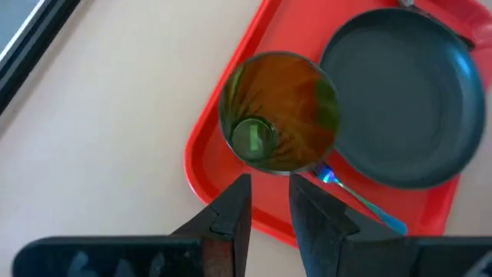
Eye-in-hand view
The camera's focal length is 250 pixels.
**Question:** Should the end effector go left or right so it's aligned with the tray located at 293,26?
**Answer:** Right for the tray located at 293,26.

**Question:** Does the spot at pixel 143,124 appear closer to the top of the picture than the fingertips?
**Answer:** Yes.

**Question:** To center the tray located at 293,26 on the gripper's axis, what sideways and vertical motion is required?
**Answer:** Shift 4.8 cm right and 8.7 cm up.

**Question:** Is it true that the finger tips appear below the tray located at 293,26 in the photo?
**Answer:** Yes.

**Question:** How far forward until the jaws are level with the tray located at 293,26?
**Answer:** That'd be 26.6 cm.

